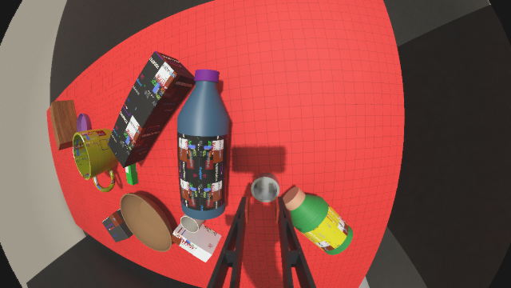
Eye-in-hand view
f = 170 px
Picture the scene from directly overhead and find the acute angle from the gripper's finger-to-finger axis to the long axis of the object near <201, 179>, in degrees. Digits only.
84
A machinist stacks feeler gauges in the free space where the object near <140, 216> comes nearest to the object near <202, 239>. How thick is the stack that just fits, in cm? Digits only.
0.9
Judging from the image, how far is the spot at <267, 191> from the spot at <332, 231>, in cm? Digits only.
10.8
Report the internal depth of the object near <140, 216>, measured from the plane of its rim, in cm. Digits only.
3.5
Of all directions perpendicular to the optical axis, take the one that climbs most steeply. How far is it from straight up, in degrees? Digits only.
75
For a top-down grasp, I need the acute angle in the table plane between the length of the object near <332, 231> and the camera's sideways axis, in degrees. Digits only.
44
